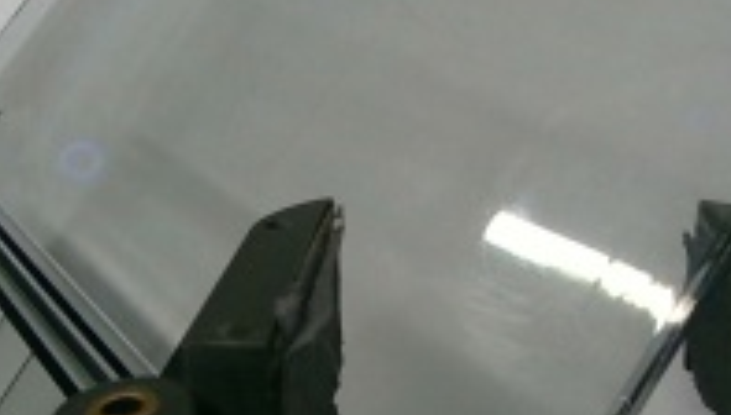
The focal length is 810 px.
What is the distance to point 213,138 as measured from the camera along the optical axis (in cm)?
20.8

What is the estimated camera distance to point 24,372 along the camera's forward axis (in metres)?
0.214

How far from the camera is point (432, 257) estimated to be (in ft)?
0.484

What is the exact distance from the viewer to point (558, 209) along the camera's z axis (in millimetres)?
131

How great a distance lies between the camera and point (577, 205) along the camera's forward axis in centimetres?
12.8
